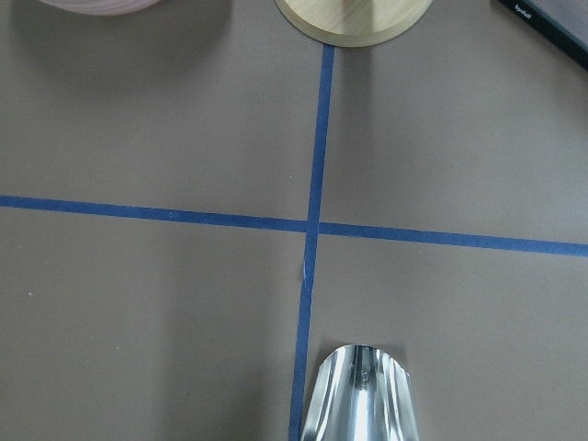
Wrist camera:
Give an estimate of the distance between the spot at pixel (269, 212) and the spot at pixel (473, 181). Measure in centimetres. Format: JSON

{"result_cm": 17.4}

Find the depth of the spot at pixel (186, 286). Measure in centimetres. Format: JSON

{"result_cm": 36.6}

Say the depth of the spot at pixel (256, 302). Measure in centimetres. Format: JSON

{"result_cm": 36.2}

So how far is the spot at pixel (256, 302) from the spot at pixel (400, 265) in centimetres? Format: JSON

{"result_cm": 12.5}

Tell me how far into the scene the spot at pixel (473, 181) sits, measured from the camera. Measure in centimetres. Format: JSON

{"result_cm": 35.7}

Please report the distance between the lens and the spot at pixel (104, 427). Measure in centimetres. Format: JSON

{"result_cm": 36.4}

Report the depth value at the spot at pixel (269, 212). Measure in centimetres. Format: JSON

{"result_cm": 36.5}

